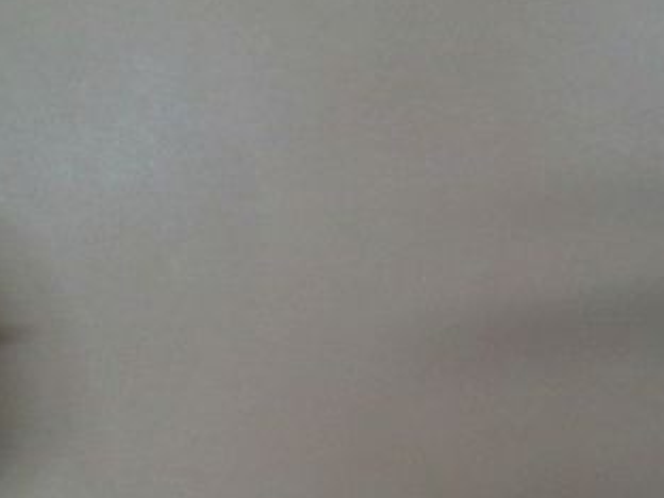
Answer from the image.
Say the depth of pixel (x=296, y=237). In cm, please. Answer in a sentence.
The camera is 53.5 centimetres from pixel (x=296, y=237).
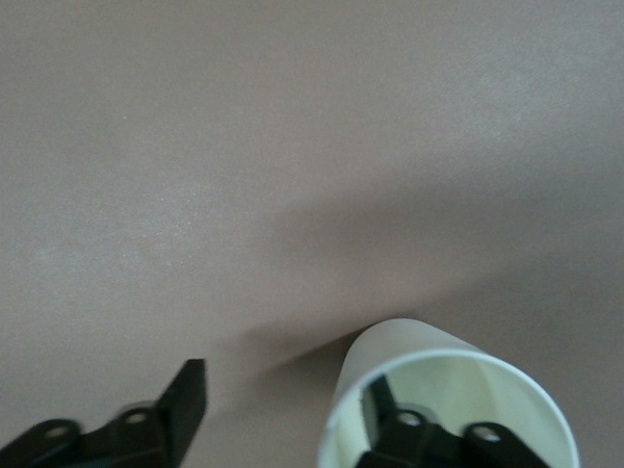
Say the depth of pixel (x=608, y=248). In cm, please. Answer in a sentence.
The camera is 20.3 centimetres from pixel (x=608, y=248).
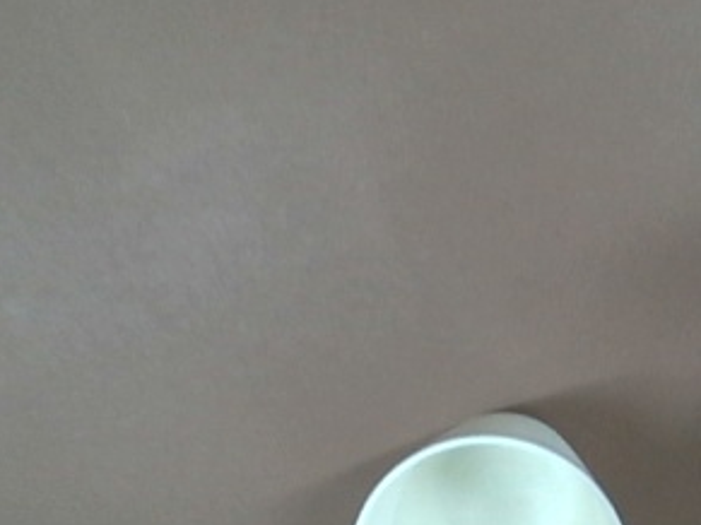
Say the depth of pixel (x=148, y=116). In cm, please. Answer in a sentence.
The camera is 34.3 centimetres from pixel (x=148, y=116).
